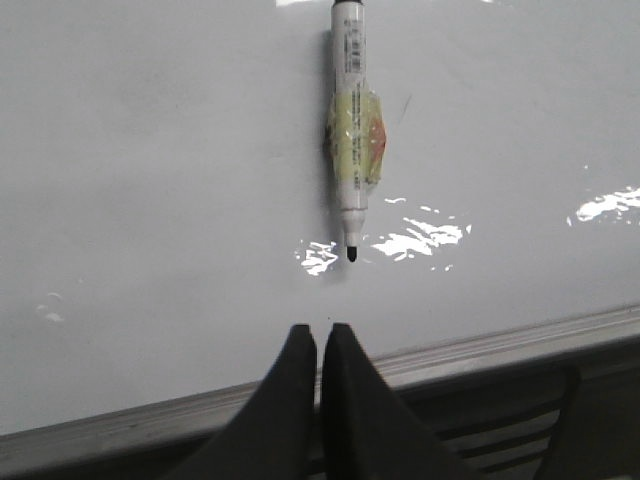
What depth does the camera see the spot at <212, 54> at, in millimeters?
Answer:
252 mm, roughly.
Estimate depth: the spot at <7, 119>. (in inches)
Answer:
The camera is 9.5 in from the spot at <7, 119>.
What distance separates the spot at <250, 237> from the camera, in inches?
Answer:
It's roughly 10.0 in from the lens.
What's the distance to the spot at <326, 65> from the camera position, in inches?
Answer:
I'd estimate 10.2 in.
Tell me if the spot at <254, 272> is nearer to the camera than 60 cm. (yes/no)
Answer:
Yes.
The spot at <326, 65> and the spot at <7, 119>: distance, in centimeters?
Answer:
I'd say 15.9 cm.
